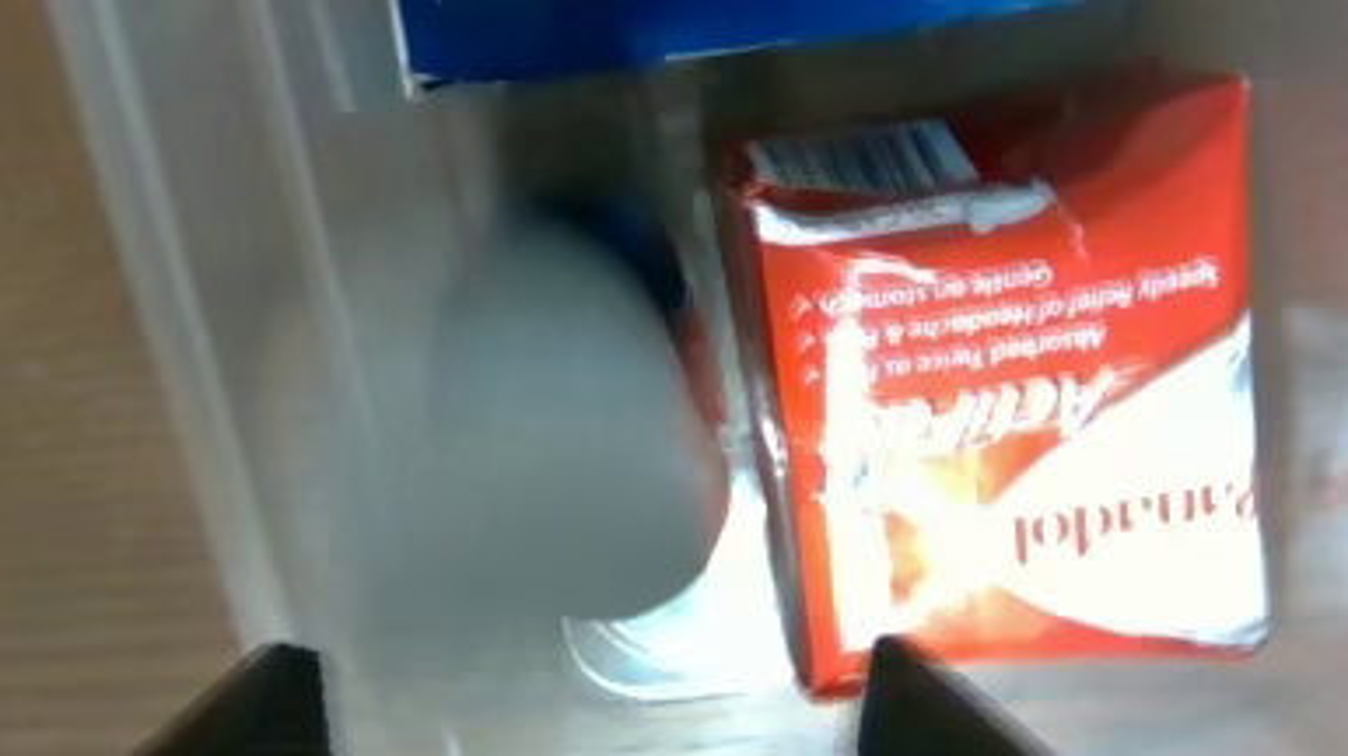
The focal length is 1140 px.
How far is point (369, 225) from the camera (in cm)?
19.5
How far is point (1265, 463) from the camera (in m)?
0.20
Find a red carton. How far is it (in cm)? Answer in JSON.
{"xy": [992, 253], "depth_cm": 14.6}
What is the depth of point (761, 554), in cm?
20.5
